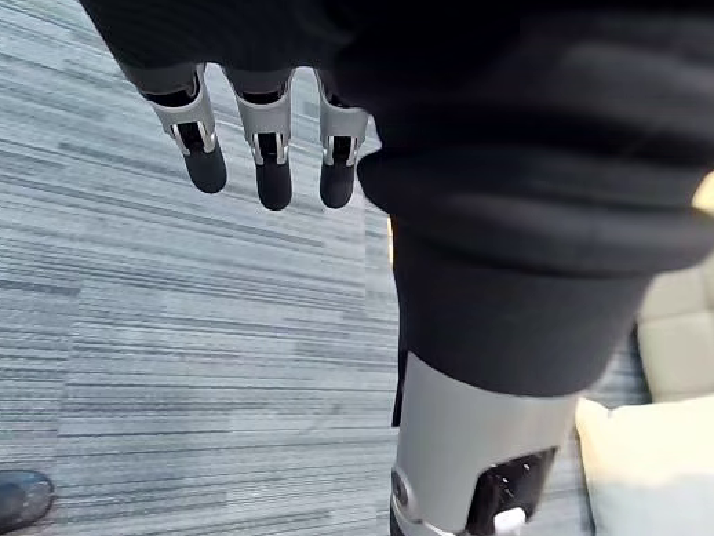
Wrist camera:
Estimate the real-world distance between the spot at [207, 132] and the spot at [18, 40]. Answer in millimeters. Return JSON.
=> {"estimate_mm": 664}
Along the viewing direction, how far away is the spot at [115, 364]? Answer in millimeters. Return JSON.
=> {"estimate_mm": 555}
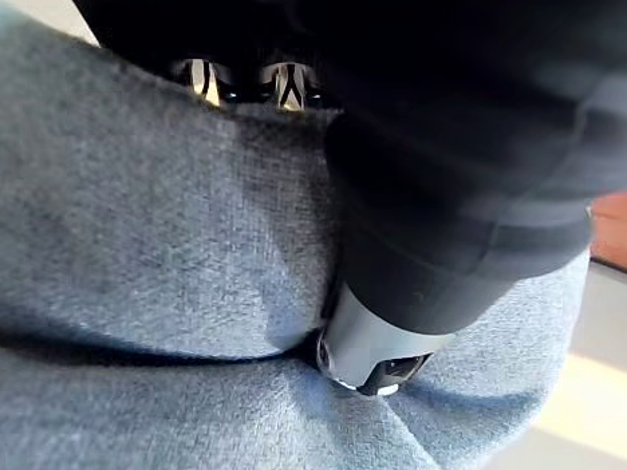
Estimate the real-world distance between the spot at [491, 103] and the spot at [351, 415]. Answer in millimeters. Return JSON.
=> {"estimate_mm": 72}
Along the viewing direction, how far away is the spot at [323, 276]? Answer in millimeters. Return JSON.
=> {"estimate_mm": 78}
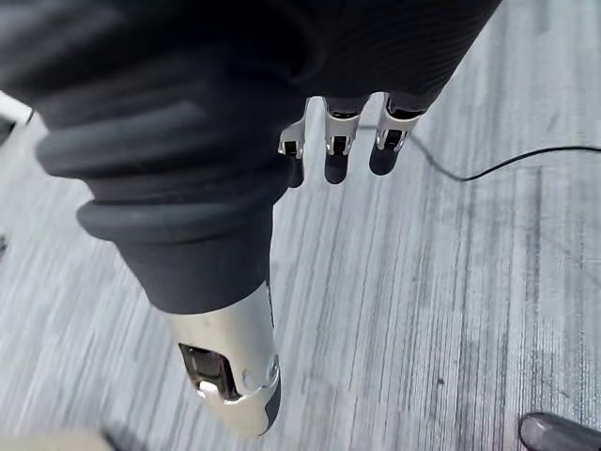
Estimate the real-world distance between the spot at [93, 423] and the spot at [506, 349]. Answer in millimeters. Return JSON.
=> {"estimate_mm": 1358}
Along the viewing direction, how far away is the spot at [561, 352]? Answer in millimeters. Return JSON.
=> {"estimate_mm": 442}
